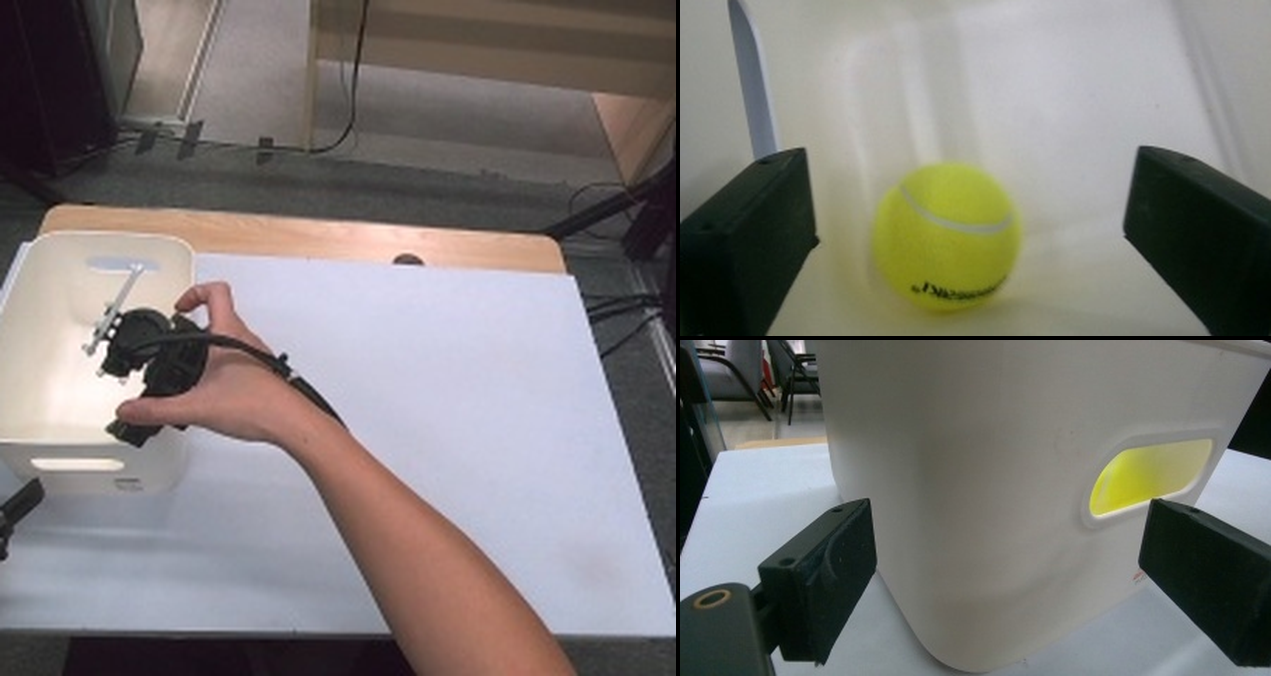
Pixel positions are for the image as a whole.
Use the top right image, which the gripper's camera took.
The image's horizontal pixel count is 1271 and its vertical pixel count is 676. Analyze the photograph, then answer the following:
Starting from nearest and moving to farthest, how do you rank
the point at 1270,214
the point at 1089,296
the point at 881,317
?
the point at 1270,214 < the point at 881,317 < the point at 1089,296

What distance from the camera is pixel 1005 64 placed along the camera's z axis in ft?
0.799

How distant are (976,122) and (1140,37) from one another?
117 millimetres

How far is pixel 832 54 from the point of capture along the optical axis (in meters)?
0.219

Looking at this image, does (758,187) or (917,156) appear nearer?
(758,187)

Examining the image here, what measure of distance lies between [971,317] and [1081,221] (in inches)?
3.21

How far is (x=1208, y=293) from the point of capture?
3.30 inches

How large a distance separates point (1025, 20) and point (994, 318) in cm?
17.6

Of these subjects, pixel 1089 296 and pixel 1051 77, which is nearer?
pixel 1089 296

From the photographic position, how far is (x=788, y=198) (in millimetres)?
83

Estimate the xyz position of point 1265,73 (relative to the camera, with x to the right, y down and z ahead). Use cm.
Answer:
(15.5, -5.0, 22.7)

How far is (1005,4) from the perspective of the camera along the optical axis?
0.246 m

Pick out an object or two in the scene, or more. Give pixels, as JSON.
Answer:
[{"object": "yellow tennis ball", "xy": [947, 236]}]

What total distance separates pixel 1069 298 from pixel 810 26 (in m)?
0.198

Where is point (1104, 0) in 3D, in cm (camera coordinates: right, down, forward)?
(8.0, -10.4, 25.7)

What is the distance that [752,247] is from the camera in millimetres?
68

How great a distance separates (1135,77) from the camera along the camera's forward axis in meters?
0.251

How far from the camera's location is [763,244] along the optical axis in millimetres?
72
